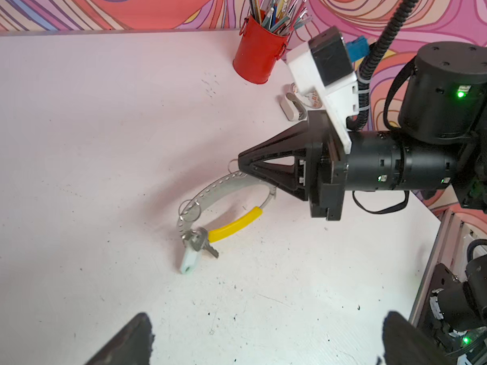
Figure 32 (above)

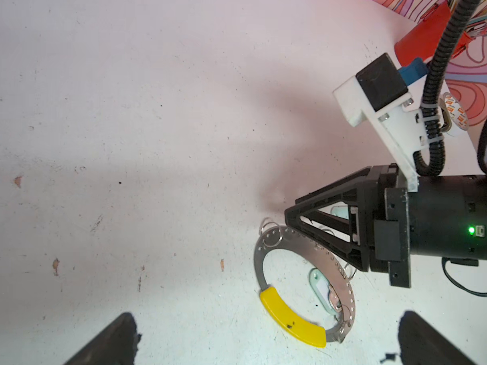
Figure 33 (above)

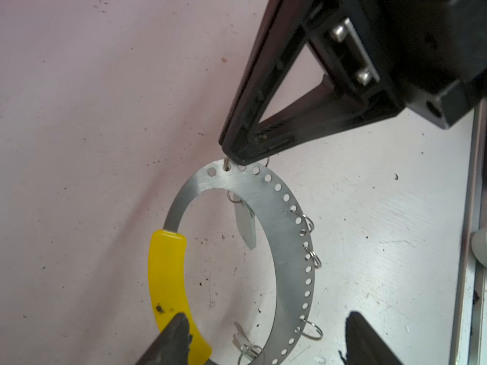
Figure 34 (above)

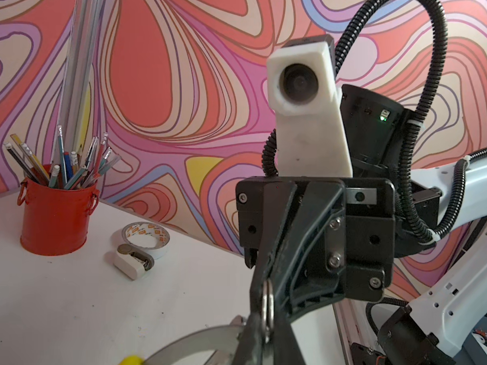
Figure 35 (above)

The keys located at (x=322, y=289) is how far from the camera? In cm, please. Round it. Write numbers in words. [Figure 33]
Twenty-nine centimetres
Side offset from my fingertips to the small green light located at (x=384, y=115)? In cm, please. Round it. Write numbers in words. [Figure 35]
Ten centimetres right
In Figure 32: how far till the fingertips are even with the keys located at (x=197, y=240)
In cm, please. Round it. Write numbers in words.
Nineteen centimetres
